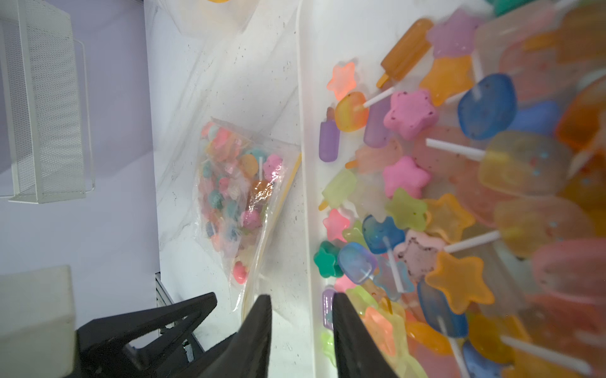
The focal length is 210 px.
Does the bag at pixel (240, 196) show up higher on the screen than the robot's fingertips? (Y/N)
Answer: Y
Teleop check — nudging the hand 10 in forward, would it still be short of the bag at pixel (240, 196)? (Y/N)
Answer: N
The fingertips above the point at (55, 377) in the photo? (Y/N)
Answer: Y
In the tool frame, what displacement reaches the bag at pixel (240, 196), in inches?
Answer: 2.5 in left; 0.9 in down; 5.2 in forward
